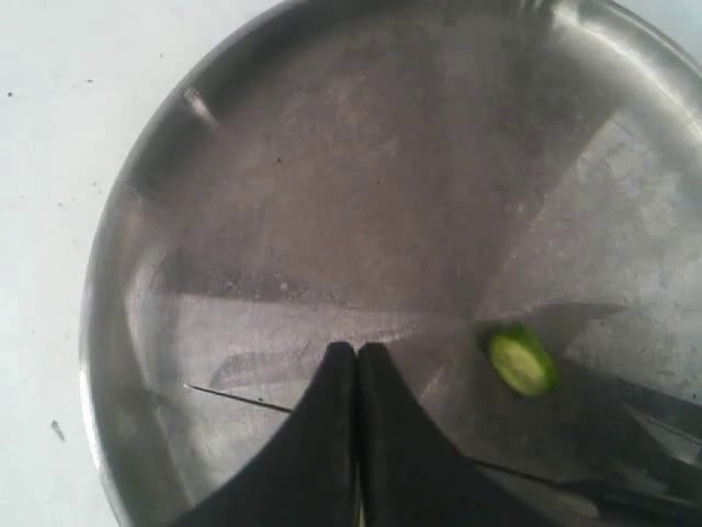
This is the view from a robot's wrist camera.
<question>How wide do my fingers need to spread to hold the cut slice at 521,359? (in cm) Just the number.</question>
<answer>1.8</answer>
<question>Guess how far the cut slice at 521,359 is from the lens. (in cm) Just the number.</question>
<answer>18.8</answer>
